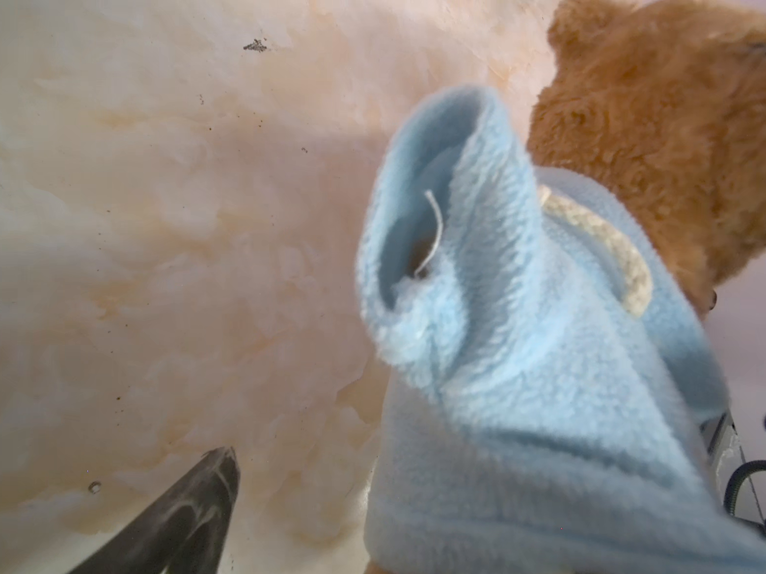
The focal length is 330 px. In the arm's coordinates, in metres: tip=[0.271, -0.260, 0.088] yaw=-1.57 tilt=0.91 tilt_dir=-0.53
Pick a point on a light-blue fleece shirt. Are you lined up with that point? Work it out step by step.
Light-blue fleece shirt: at (541, 476)
Where the gripper would land, going straight down: (290, 435)
Gap right in the image ≈ 0.001 m
Gap up in the image ≈ 0.008 m (measured parallel to the ground, though from here the point appears below the landing spot)
Image right, in the arm's axes = (cos(yaw), sin(yaw)) = (cos(-1.57), sin(-1.57)) = (0.001, -1.000)
Image up, in the arm's axes = (-sin(yaw), cos(yaw)) = (1.000, 0.001)
Move = gap right * image right + gap up * image up = 0.001 * (0.001, -1.000) + 0.008 * (1.000, 0.001) = (0.008, -0.001) m
Target = tip + move = (0.271, -0.260) + (0.008, -0.001) = (0.279, -0.261) m
Length of the move = sqrt(0.008^2 + (-0.001)^2) = 0.008 m
Lined up (within 0.02 m)? 0.008 < 0.02, so yes
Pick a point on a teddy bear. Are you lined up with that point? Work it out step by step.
Teddy bear: at (580, 239)
Where the gripper would land, going straight down: (290, 435)
Gap right in the image ≈ 0.018 m
Gap up in the image ≈ 0.051 m
Image right, in the arm's axes = (cos(yaw), sin(yaw)) = (cos(-1.57), sin(-1.57)) = (0.001, -1.000)
Image up, in the arm's axes = (-sin(yaw), cos(yaw)) = (1.000, 0.001)
Move = gap right * image right + gap up * image up = 0.018 * (0.001, -1.000) + 0.051 * (1.000, 0.001) = (0.051, -0.018) m
Target = tip + move = (0.271, -0.260) + (0.051, -0.018) = (0.322, -0.278) m
Length of the move = sqrt(0.051^2 + (-0.018)^2) = 0.054 m
Lined up (within 0.02 m)? 0.054 >= 0.02, so no
